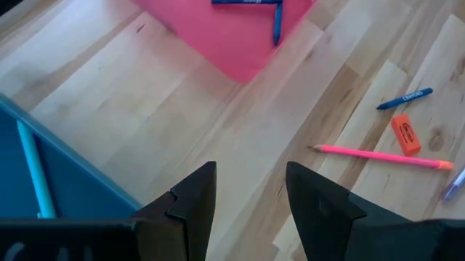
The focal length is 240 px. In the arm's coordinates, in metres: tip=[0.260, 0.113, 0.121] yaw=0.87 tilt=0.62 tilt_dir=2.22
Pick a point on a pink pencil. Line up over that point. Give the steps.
Pink pencil: pixel (380, 155)
Where the gripper would land: (223, 184)
Offset right in the image ≈ 0.186 m
Offset up in the image ≈ 0.034 m
Image right, in the arm's axes = (cos(yaw), sin(yaw)) = (cos(0.87), sin(0.87)) = (0.645, 0.764)
Image up, in the arm's axes = (-sin(yaw), cos(yaw)) = (-0.764, 0.645)
Move = offset right · image right + offset up · image up = 0.186 · (0.645, 0.764) + 0.034 · (-0.764, 0.645) = (0.094, 0.164) m
Target = tip + move = (0.260, 0.113) + (0.094, 0.164) = (0.354, 0.277) m
Length of the move = √(0.094² + 0.164²) = 0.189 m
Lined up before moving (within 0.02 m)? 0.189 ≥ 0.02, so no
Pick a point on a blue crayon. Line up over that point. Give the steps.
Blue crayon: pixel (405, 98)
Where the gripper would land: (223, 184)
Offset right in the image ≈ 0.233 m
Offset up in the image ≈ 0.109 m
Image right, in the arm's axes = (cos(yaw), sin(yaw)) = (cos(0.87), sin(0.87)) = (0.645, 0.764)
Image up, in the arm's axes = (-sin(yaw), cos(yaw)) = (-0.764, 0.645)
Move = offset right · image right + offset up · image up = 0.233 · (0.645, 0.764) + 0.109 · (-0.764, 0.645) = (0.067, 0.248) m
Target = tip + move = (0.260, 0.113) + (0.067, 0.248) = (0.327, 0.361) m
Length of the move = √(0.067² + 0.248²) = 0.257 m
Lined up before moving (within 0.02 m)? 0.257 ≥ 0.02, so no
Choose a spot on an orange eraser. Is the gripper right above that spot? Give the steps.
Orange eraser: pixel (405, 134)
Where the gripper would land: (223, 184)
Offset right in the image ≈ 0.224 m
Offset up in the image ≈ 0.061 m
Image right, in the arm's axes = (cos(yaw), sin(yaw)) = (cos(0.87), sin(0.87)) = (0.645, 0.764)
Image up, in the arm's axes = (-sin(yaw), cos(yaw)) = (-0.764, 0.645)
Move = offset right · image right + offset up · image up = 0.224 · (0.645, 0.764) + 0.061 · (-0.764, 0.645) = (0.098, 0.210) m
Target = tip + move = (0.260, 0.113) + (0.098, 0.210) = (0.358, 0.323) m
Length of the move = √(0.098² + 0.210²) = 0.232 m
Lined up (within 0.02 m)? 0.232 ≥ 0.02, so no
